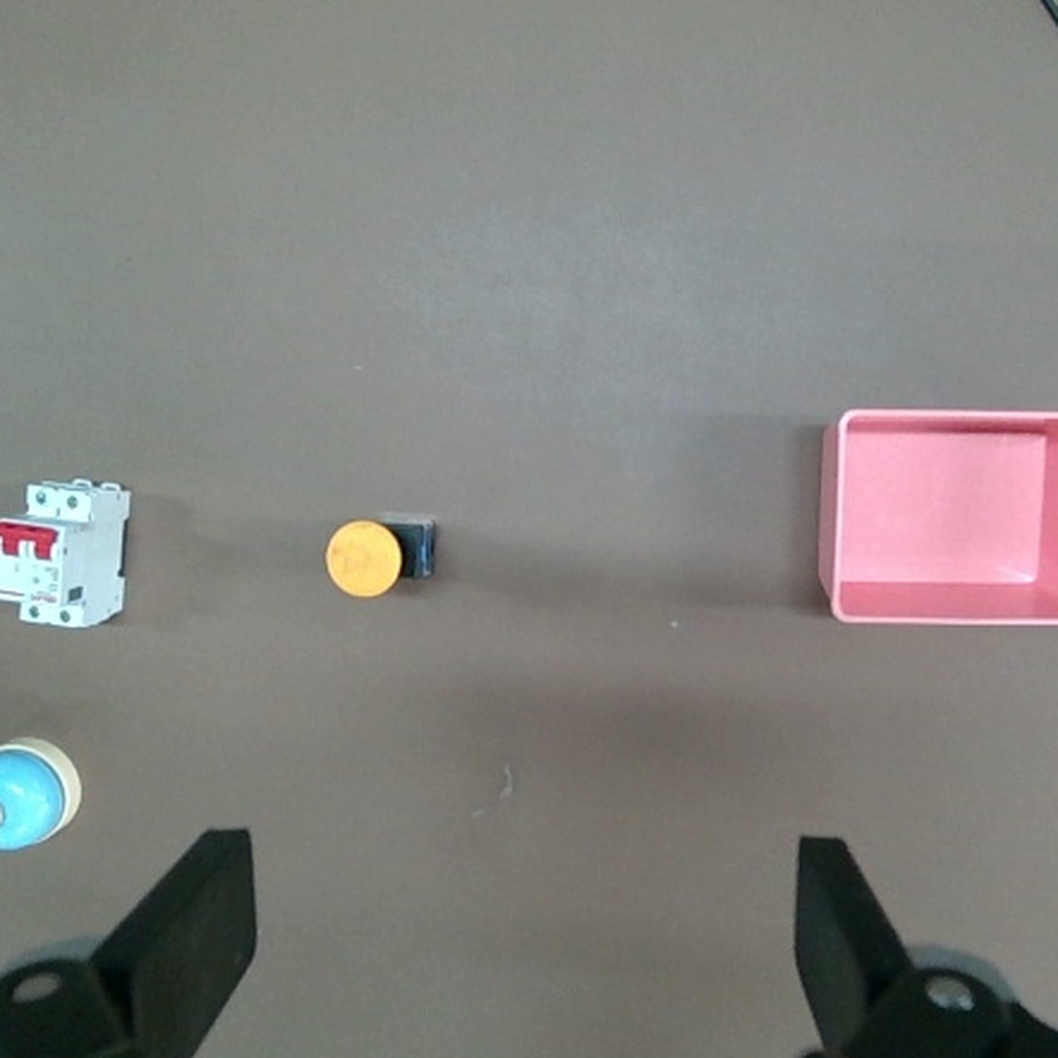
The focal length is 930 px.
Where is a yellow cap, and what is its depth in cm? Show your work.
Location: (362, 549)
Endpoints: (363, 520), (363, 597)
Size in the image = 597 - 520 = 77 px
Real size ≈ 3.9 cm
Depth = focal length × real size / size in the image = 930 × 3.9 / 77 = 47.1 cm
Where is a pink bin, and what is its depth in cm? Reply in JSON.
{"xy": [963, 518], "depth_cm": 53.6}
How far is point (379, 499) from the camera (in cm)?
54.3
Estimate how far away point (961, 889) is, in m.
0.563
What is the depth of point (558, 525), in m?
0.543
